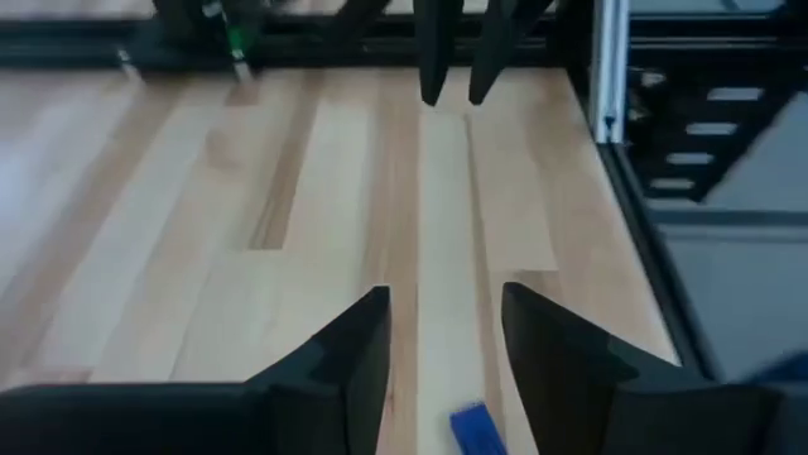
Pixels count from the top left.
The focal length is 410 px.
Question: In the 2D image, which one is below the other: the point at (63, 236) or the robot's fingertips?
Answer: The robot's fingertips appear below the point at (63, 236) in the 2D image.

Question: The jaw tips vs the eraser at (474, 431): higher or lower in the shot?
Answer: The jaw tips are higher in the shot.

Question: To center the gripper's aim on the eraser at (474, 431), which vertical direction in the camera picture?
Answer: Down, in its own frame.

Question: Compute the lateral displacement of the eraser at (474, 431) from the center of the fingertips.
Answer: 0.8 inches right to line up with the eraser at (474, 431).

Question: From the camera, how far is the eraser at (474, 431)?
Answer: It's about 7.7 inches away.

